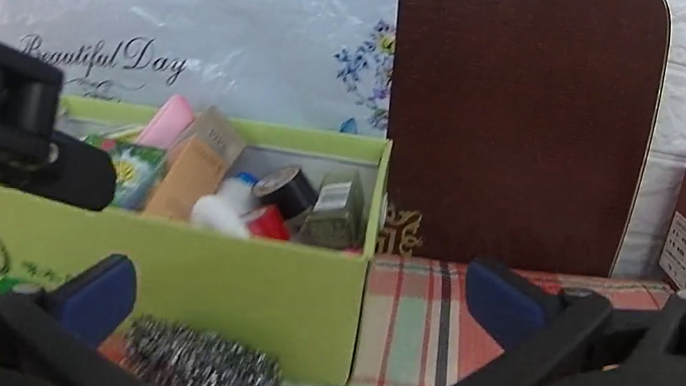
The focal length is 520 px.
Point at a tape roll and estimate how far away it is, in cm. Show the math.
Pixel: (283, 189)
Opposite edges: (269, 205), (307, 178)
Size in pixels = √((307 - 269)² + (205 - 178)²) = 47 px
Physical size ≈ 2.5 cm
Depth = focal length · physical size / size in pixels = 520 · 2.5 / 47 = 27.7 cm
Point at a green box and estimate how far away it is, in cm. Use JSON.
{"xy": [287, 299], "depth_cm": 23.4}
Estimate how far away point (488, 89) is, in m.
0.350
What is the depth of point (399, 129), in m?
0.371
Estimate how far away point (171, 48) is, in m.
0.386
